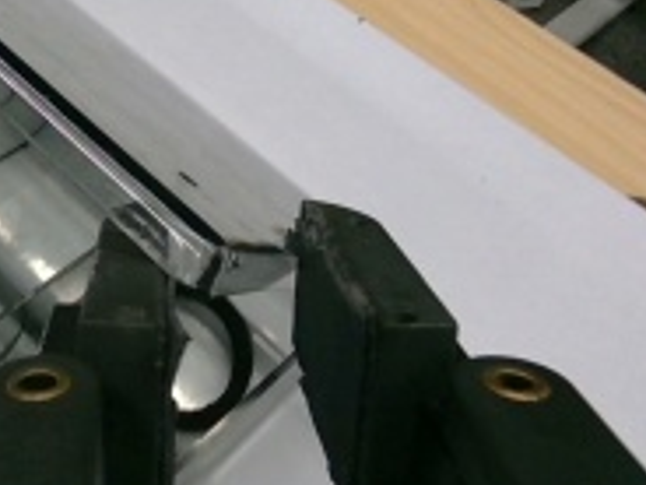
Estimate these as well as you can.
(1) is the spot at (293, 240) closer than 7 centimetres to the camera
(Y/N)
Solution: N
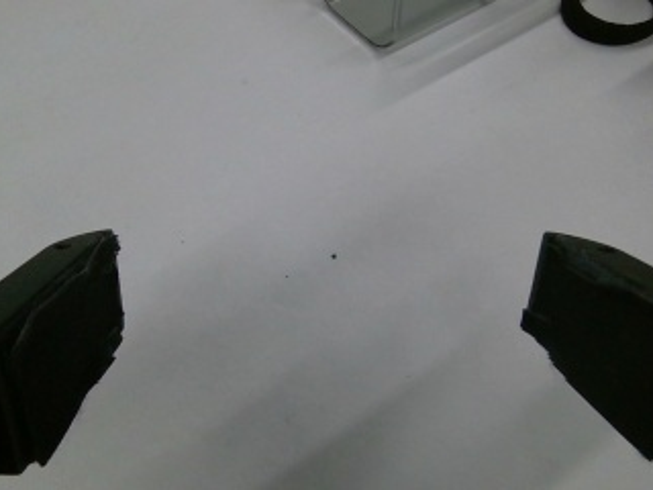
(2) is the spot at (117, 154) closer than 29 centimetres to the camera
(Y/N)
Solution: Y
